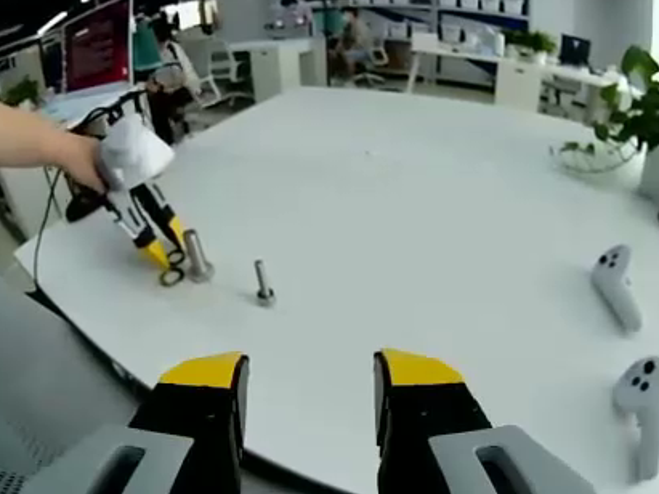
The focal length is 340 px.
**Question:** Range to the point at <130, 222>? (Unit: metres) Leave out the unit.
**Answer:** 0.352

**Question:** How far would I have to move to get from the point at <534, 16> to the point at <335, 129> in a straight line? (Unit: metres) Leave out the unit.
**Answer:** 5.079

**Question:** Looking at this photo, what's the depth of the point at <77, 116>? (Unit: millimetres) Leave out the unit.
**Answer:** 538

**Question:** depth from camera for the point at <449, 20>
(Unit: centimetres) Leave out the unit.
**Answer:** 410.9

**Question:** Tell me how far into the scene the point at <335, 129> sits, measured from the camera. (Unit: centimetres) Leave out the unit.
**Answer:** 80.9

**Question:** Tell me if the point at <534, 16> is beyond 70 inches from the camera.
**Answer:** Yes.

